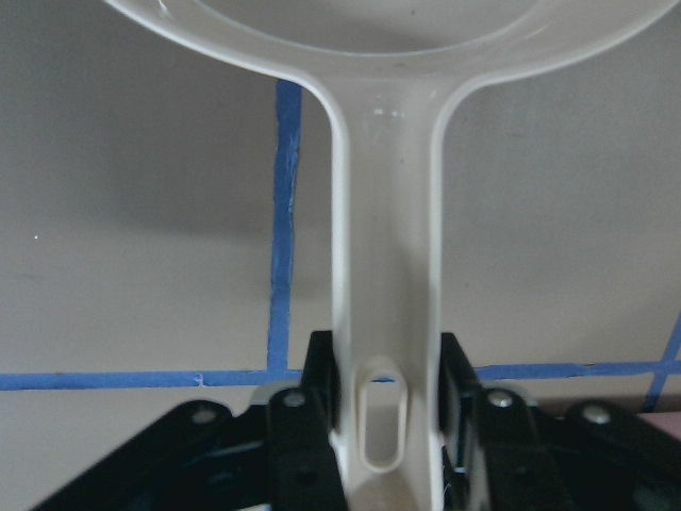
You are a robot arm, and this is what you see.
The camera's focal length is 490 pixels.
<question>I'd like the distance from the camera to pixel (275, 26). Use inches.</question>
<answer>6.7</answer>
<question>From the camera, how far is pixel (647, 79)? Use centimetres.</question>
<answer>22.7</answer>
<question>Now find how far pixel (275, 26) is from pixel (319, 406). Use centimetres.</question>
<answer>13.0</answer>
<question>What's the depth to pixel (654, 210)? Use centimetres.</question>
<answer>25.0</answer>
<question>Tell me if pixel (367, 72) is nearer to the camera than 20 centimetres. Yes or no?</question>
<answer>Yes.</answer>
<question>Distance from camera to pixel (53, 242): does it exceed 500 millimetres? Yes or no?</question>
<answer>No.</answer>
